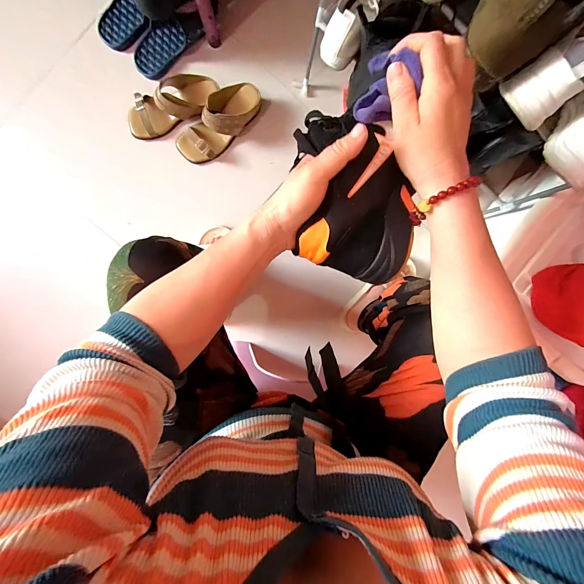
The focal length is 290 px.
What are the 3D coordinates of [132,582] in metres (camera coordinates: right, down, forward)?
(-0.076, 0.138, 0.139)

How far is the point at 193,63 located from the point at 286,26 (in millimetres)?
245

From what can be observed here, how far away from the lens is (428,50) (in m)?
0.25

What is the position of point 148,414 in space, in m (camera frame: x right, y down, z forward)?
(-0.118, 0.100, 0.240)

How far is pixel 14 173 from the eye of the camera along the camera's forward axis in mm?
1419

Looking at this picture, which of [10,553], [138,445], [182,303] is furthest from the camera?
[182,303]

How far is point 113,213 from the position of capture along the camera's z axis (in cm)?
73.6

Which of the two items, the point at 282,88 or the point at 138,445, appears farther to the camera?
the point at 282,88

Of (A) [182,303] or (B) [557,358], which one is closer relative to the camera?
(A) [182,303]

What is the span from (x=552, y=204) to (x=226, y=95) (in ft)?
2.33

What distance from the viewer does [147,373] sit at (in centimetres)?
25.4

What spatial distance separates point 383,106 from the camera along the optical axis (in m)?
0.28

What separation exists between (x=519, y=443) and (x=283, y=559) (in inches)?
7.50

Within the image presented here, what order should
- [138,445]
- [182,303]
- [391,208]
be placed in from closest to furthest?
[138,445] < [182,303] < [391,208]

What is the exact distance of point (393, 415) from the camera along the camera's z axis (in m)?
0.38

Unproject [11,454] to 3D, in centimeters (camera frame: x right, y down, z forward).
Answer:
(-15.6, 9.1, 16.3)

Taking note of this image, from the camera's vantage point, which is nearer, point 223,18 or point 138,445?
point 138,445

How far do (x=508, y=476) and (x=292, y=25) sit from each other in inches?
37.20

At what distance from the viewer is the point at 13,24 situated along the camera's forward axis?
749 mm

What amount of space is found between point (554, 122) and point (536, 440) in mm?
514

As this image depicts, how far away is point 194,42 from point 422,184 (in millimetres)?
743

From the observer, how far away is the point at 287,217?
0.27 meters

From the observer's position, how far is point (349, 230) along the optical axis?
0.29m
